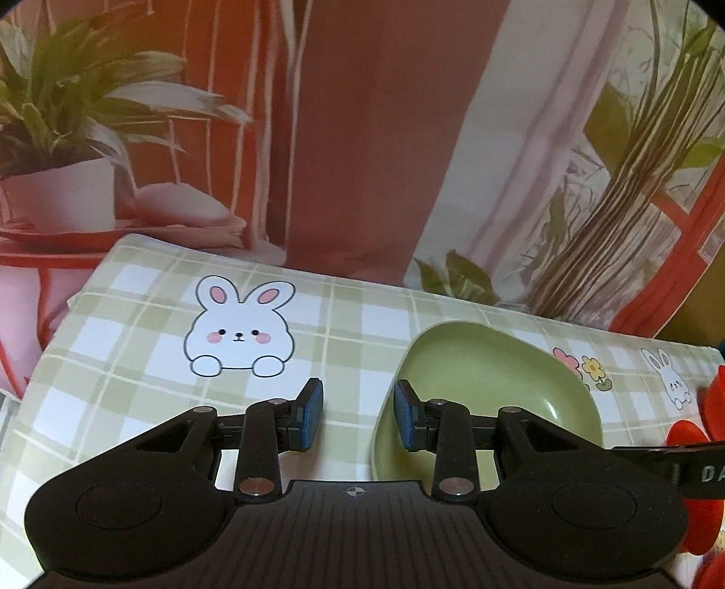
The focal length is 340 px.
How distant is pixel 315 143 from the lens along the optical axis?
20.3 cm

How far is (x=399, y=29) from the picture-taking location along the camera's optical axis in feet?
0.467

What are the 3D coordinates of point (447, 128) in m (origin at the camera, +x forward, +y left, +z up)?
(0.191, -0.059, 0.107)

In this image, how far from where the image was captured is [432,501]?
0.175 ft

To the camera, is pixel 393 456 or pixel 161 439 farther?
pixel 393 456

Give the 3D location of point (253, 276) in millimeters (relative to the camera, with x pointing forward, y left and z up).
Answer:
(239, 74, 14)

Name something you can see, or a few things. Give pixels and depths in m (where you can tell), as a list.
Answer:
- large white rabbit (240, 331): 0.193 m
- printed backdrop (363, 136): 0.199 m
- potted plant (59, 150)

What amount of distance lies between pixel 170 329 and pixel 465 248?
0.753 feet

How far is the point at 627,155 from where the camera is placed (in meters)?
0.178

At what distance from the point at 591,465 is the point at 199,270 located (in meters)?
0.251

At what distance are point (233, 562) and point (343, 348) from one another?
0.159 meters

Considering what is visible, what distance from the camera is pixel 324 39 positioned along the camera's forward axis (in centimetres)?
14.7

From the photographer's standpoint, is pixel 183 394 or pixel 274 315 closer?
pixel 183 394

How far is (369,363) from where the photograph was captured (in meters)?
0.190

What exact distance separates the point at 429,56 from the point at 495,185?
10.6 cm

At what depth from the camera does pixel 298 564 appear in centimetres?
3.8

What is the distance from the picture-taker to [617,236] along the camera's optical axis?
0.235 m
